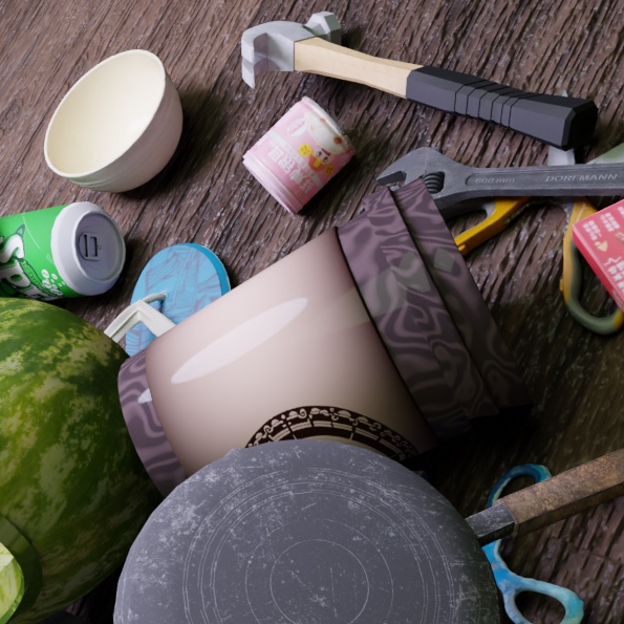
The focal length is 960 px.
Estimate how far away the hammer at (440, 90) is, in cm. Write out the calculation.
Opposite edges: (240, 41), (597, 112)
Real size parallel to the image plane ≈ 29.4 cm
Size in pixels = √((597 − 240)² + (112 − 41)²) = 364 px
Depth = focal length × real size / size in pixels = 960 × 29.4 / 364 = 77.5 cm
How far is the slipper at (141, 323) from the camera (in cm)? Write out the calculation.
Opposite edges: (209, 248), (154, 483)
Real size parallel to the image plane ≈ 20.3 cm
Size in pixels = √((209 − 154)² + (483 − 248)²) = 241 px
Depth = focal length × real size / size in pixels = 960 × 20.3 / 241 = 80.9 cm
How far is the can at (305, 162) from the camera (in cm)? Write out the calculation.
Opposite edges: (334, 120), (265, 189)
Real size parallel to the image plane ≈ 8.4 cm
Size in pixels = √((334 − 265)² + (189 − 120)²) = 98 px
Depth = focal length × real size / size in pixels = 960 × 8.4 / 98 = 82.3 cm
